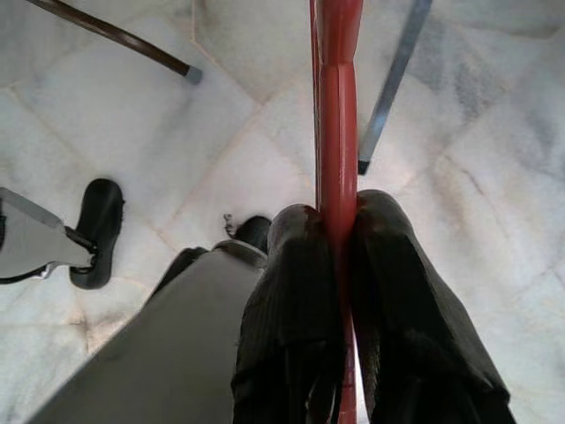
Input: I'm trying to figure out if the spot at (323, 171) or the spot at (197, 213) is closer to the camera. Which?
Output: spot at (323, 171)
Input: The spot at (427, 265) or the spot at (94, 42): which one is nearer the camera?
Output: spot at (427, 265)
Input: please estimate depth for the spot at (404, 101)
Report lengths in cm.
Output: 59.1
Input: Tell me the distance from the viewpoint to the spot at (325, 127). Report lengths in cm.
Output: 8.1
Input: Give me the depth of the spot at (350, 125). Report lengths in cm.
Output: 8.0
